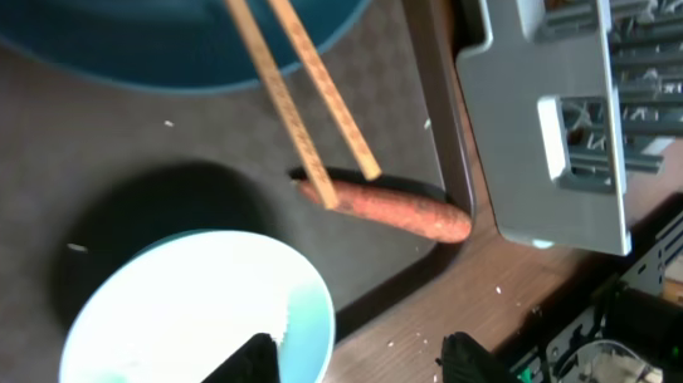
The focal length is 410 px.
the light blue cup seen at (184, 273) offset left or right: left 0.088 m
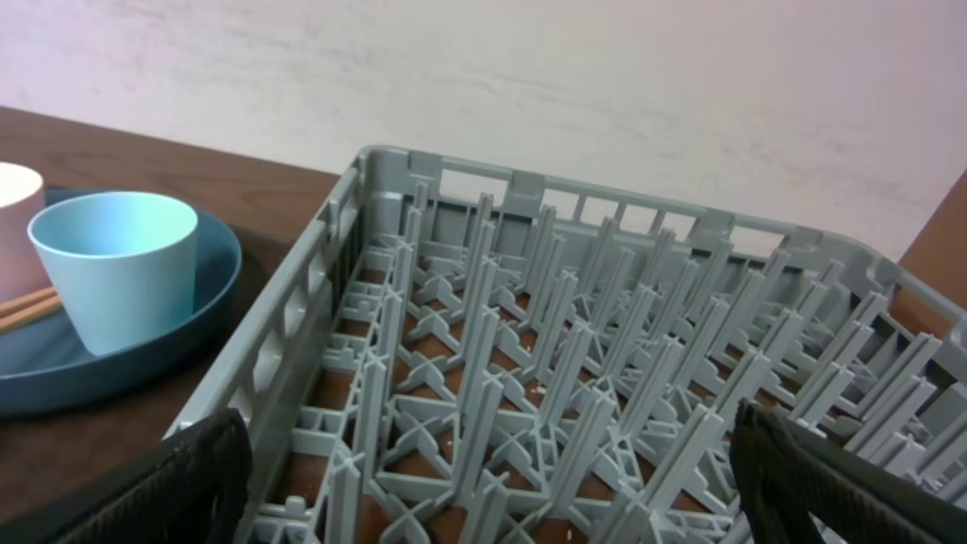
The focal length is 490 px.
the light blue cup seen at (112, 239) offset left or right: left 0.226 m
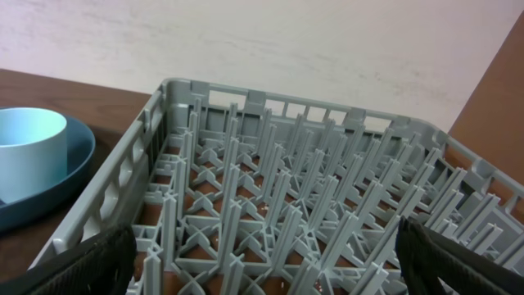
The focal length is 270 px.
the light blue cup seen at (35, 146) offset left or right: left 0.206 m
